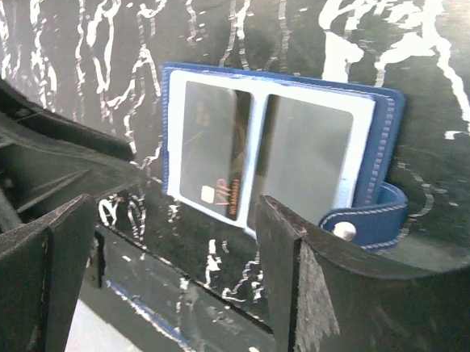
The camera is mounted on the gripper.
**Question:** Which way, and how far, should the hand shift sideways to be centered on the card holder near (367,223)?
a. right 3.4in
b. left 3.4in
**Answer:** a. right 3.4in

**Question:** Which way, and how far, should the hand shift sideways to be centered on the silvery-grey credit card near (217,106)?
a. right 1.0in
b. left 1.0in
**Answer:** a. right 1.0in

